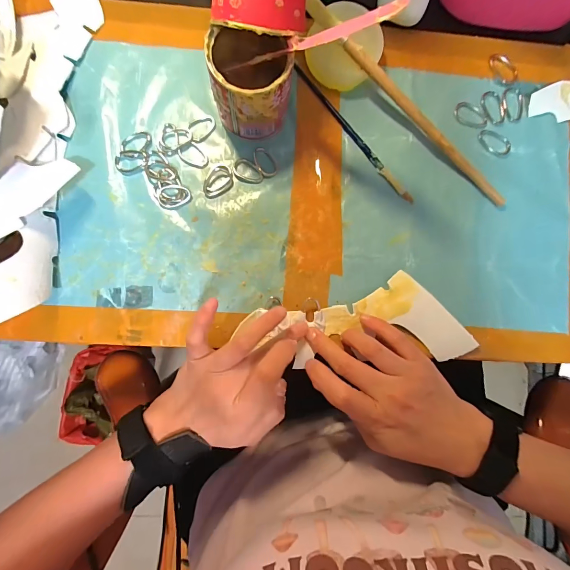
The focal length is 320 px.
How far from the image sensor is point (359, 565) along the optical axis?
19.0cm

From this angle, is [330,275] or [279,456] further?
[279,456]

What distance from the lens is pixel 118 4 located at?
0.963 ft

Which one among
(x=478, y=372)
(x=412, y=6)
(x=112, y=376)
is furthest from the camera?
(x=478, y=372)

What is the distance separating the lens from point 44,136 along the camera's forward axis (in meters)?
0.271

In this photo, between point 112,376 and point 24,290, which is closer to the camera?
point 24,290

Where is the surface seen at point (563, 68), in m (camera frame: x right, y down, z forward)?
(0.281, -0.219, 0.327)

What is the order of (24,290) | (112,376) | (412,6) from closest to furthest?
(24,290) < (412,6) < (112,376)

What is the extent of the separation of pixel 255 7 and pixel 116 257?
0.216 meters

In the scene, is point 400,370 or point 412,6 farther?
point 412,6

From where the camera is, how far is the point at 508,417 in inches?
17.83

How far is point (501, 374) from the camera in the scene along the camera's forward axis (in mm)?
476

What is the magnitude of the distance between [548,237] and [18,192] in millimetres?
470

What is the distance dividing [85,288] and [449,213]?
1.128 feet

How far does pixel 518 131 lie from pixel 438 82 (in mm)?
95

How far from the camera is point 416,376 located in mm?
256

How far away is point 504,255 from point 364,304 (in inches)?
5.86

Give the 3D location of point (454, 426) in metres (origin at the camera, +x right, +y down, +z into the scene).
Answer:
(0.134, 0.112, 0.256)

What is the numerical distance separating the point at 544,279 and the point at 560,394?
0.202m

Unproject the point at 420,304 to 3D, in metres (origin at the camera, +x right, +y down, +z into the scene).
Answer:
(0.124, 0.018, 0.296)

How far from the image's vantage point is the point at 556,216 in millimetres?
325

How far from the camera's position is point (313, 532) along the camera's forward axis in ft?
0.683

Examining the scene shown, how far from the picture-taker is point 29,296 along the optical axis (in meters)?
0.247
